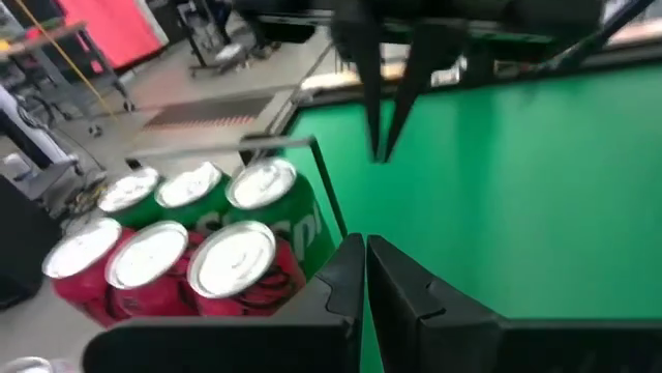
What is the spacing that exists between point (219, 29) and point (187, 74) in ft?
2.295

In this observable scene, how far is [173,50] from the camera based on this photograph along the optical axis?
523.4 cm

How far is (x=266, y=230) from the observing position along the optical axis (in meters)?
0.205

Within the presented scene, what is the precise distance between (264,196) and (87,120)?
14.369 feet

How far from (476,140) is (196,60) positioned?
4.908m

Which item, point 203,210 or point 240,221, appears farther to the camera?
point 203,210

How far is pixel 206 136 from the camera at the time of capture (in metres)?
2.765

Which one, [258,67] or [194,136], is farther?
[258,67]

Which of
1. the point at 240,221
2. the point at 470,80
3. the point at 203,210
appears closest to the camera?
the point at 240,221

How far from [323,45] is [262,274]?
3963mm

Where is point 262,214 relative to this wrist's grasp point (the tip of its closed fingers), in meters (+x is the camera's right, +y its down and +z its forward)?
(-0.059, -0.002, 0.119)

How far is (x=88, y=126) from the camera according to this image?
140.37 inches

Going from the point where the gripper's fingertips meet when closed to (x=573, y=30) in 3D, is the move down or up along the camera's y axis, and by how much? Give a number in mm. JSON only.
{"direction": "up", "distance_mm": 96}

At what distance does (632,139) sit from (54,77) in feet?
14.373

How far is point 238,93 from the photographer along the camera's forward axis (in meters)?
3.281

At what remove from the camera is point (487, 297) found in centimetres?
30.5

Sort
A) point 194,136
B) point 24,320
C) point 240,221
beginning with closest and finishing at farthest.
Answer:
point 240,221 < point 24,320 < point 194,136

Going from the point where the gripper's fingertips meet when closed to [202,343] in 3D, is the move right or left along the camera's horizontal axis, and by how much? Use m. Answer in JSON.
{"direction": "left", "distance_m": 0.024}

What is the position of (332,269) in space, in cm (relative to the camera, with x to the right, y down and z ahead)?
(0.0, 1.8, 7.7)

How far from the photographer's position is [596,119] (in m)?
0.452

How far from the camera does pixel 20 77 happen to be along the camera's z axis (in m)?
3.047

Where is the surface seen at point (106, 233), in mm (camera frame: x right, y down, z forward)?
(-171, 33, 249)

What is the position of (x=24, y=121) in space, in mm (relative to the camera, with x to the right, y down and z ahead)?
(-2397, -526, 2569)

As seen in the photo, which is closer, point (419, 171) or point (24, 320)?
point (419, 171)

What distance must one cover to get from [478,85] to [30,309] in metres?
2.315

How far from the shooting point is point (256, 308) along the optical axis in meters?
0.182

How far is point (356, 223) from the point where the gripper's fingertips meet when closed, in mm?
317
